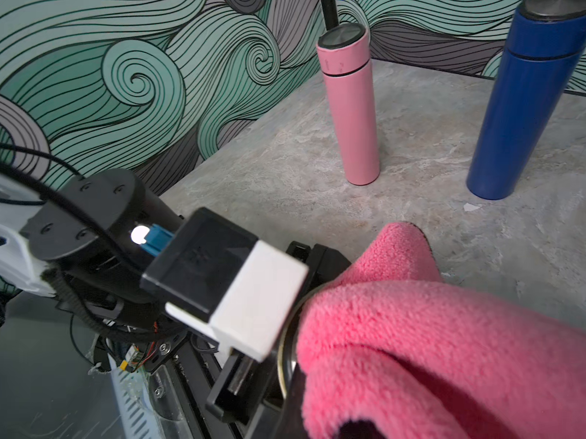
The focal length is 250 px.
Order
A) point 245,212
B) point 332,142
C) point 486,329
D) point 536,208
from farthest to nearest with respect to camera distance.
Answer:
point 332,142 → point 245,212 → point 536,208 → point 486,329

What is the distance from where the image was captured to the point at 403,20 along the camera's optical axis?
0.596 m

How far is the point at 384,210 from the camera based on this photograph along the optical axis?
1.308ft

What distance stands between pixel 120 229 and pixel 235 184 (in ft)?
1.448

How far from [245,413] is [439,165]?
43.9cm

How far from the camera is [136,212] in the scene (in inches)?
5.69

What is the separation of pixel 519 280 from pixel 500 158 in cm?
14.6

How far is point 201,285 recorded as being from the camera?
0.079 meters

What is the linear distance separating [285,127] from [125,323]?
53.4cm

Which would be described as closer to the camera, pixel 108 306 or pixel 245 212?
pixel 108 306

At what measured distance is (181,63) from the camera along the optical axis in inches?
23.37

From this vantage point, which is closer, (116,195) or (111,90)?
(116,195)

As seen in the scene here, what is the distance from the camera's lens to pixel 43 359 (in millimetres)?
463

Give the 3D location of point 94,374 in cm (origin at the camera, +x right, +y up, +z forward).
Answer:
(-29.7, -21.9, 40.9)

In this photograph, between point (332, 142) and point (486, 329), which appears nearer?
point (486, 329)

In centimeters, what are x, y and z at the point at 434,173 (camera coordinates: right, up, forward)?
(24.7, 7.4, 40.5)

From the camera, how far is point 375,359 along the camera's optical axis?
60mm

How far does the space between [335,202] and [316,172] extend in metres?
0.092

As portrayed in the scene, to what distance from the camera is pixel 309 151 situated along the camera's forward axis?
551 mm

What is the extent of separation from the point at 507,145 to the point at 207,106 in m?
0.651

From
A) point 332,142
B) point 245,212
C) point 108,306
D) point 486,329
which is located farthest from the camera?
point 332,142

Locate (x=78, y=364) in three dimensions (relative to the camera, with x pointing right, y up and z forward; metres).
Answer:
(-0.338, -0.214, 0.432)

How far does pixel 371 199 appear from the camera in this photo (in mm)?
420
